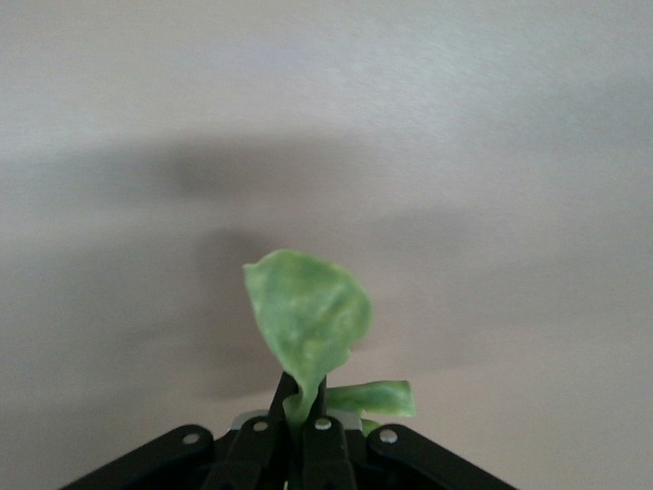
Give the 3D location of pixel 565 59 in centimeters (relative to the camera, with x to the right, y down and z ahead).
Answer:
(11.6, -9.1, 19.1)

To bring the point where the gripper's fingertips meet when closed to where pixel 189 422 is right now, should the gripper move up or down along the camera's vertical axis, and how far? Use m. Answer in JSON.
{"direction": "down", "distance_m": 0.050}

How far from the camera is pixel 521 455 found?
25.9 cm

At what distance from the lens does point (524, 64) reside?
0.192 meters

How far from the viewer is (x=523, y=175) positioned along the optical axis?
0.678 ft

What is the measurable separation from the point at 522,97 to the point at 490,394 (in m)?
0.173

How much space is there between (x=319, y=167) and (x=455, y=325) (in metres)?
0.119

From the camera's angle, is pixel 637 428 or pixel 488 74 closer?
pixel 488 74

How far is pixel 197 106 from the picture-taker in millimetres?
193

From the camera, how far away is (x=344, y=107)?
195mm

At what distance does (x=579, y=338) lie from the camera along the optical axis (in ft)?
0.771

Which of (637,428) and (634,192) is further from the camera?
(637,428)

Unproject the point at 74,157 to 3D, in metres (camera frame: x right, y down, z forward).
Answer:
(-0.129, -0.045, 0.199)

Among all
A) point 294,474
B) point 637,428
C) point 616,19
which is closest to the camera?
point 294,474

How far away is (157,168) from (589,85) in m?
0.221

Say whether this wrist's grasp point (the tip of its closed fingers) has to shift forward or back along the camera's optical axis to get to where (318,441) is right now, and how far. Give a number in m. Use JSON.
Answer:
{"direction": "back", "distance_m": 0.058}

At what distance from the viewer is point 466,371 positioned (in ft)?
0.781

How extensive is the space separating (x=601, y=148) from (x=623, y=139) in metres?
0.012

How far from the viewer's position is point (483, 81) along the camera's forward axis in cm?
19.3

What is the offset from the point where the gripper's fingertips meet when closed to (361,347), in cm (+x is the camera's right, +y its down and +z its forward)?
(3.0, -0.1, 6.7)

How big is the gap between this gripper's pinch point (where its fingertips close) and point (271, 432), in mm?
51

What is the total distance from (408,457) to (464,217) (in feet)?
0.467

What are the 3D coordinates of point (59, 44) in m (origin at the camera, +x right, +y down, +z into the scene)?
(-0.127, -0.095, 0.184)

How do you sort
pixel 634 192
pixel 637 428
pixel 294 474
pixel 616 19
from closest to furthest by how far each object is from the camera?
pixel 294 474, pixel 616 19, pixel 634 192, pixel 637 428

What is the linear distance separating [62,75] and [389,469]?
0.218 metres

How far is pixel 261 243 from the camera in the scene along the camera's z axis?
0.701 ft

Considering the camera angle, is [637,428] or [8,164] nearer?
[8,164]
